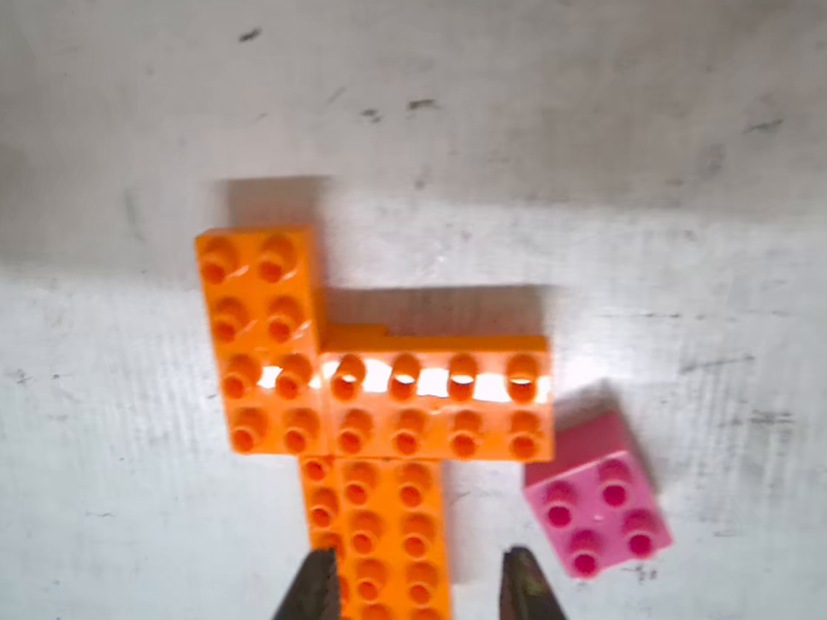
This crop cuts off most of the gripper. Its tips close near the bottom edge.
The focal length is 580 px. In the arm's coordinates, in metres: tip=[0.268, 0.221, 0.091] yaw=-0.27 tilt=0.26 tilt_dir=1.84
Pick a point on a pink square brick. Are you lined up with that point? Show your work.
Pink square brick: pixel (590, 497)
Where the gripper would land: (451, 403)
Gap right in the picture ≈ 0.039 m
Gap up in the picture ≈ -0.027 m
Picture right, in the arm's axes = (cos(yaw), sin(yaw)) = (cos(-0.27), sin(-0.27)) = (0.964, -0.267)
Picture up, in the arm's axes = (-sin(yaw), cos(yaw)) = (0.267, 0.964)
Move = gap right · picture right + gap up · picture up = 0.039 · (0.964, -0.267) + (-0.027) · (0.267, 0.964) = (0.030, -0.036) m
Target = tip + move = (0.268, 0.221) + (0.030, -0.036) = (0.298, 0.185) m
Distance to move = √(0.030² + (-0.036)²) = 0.047 m
Lined up (within 0.02 m)? 0.047 ≥ 0.02, so no
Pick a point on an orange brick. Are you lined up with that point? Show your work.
Orange brick: pixel (419, 397)
Where the gripper would land: (451, 403)
Gap right in the picture ≈ -0.009 m
Gap up in the picture ≈ 0.001 m
Picture right, in the arm's axes = (cos(yaw), sin(yaw)) = (cos(-0.27), sin(-0.27)) = (0.964, -0.267)
Picture up, in the arm's axes = (-sin(yaw), cos(yaw)) = (0.267, 0.964)
Move = gap right · picture right + gap up · picture up = -0.009 · (0.964, -0.267) + 0.001 · (0.267, 0.964) = (-0.008, 0.003) m
Target = tip + move = (0.268, 0.221) + (-0.008, 0.003) = (0.260, 0.224) m
Distance to move = √((-0.008)² + 0.003²) = 0.009 m
Lined up (within 0.02 m)? 0.009 < 0.02, so yes
